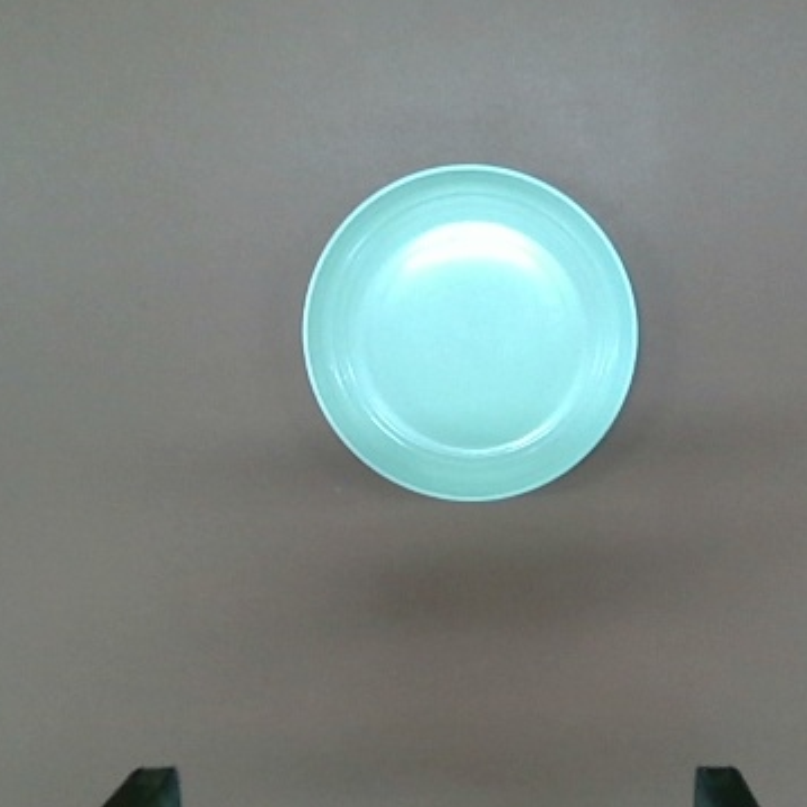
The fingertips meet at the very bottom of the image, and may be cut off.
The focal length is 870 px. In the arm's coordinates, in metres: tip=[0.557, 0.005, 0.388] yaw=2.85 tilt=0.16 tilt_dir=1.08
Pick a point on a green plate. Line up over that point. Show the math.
Green plate: pixel (470, 313)
Going straight down, the gripper lands at: (497, 404)
Error right in the picture ≈ -0.016 m
Error up in the picture ≈ 0.056 m
Picture right, in the arm's axes = (cos(yaw), sin(yaw)) = (cos(2.85), sin(2.85)) = (-0.958, 0.287)
Picture up, in the arm's axes = (-sin(yaw), cos(yaw)) = (-0.287, -0.958)
Move = error right · picture right + error up · picture up = -0.016 · (-0.958, 0.287) + 0.056 · (-0.287, -0.958) = (-0.001, -0.058) m
New position = tip + move = (0.557, 0.005) + (-0.001, -0.058) = (0.556, -0.053) m
Distance to move = √((-0.001)² + (-0.058)²) = 0.058 m
Lined up already (within 0.02 m)? 0.058 ≥ 0.02, so no
